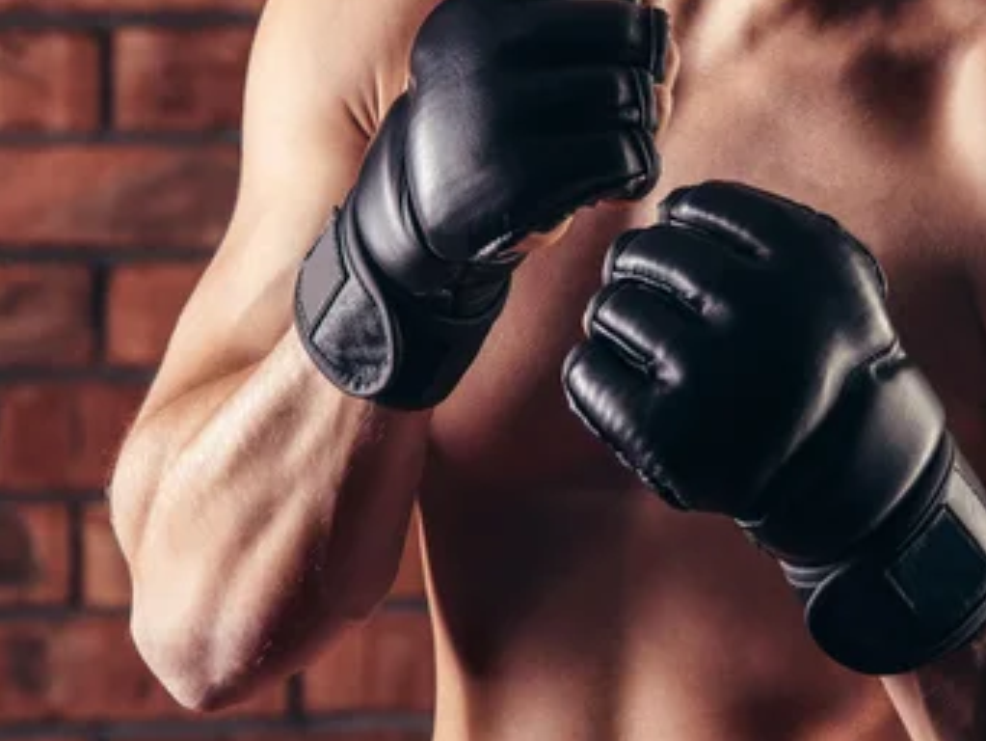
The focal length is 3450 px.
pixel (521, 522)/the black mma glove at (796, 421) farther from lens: Pixel (521, 522)
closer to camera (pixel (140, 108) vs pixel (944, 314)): Pixel (944, 314)
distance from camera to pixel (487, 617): 156 cm
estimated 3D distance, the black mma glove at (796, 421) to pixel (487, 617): 29 cm
